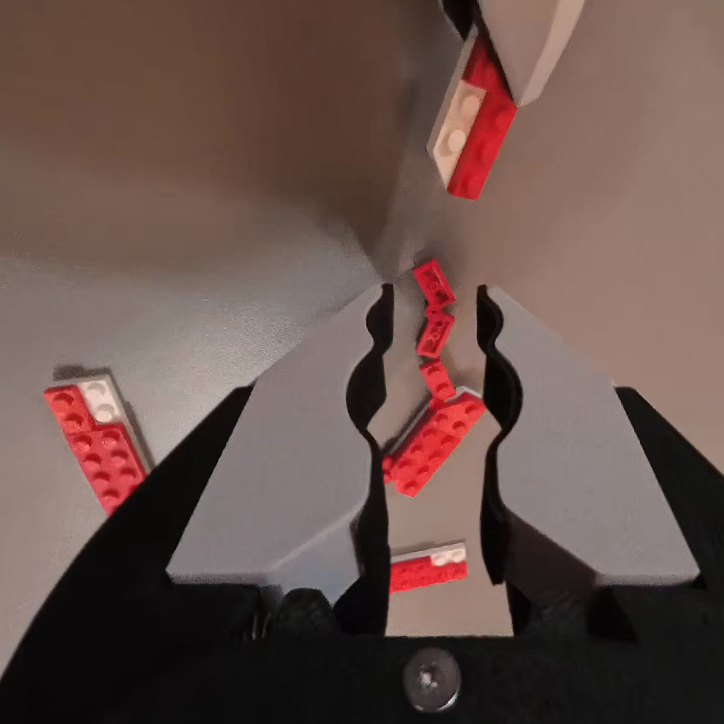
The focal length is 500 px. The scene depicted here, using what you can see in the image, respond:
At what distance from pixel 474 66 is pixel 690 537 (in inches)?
3.69

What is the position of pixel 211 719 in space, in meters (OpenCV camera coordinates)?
(-0.013, 0.034, 0.052)

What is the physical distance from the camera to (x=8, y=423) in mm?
177

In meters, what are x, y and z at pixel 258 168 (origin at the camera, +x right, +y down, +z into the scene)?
(-0.026, -0.053, 0.138)

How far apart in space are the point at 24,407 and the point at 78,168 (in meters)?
0.08

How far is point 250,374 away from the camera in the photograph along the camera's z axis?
17.3 centimetres

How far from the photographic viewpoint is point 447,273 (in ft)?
0.51

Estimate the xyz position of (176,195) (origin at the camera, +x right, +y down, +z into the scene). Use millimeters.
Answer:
(-48, -46, 141)

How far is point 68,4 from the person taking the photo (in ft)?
0.39

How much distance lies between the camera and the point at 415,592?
24.6 centimetres

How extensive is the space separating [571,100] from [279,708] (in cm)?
14.9

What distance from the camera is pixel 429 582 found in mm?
229

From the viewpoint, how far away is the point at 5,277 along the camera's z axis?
0.497 feet

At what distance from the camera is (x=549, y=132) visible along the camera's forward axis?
0.13 metres

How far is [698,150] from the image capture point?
0.452 ft
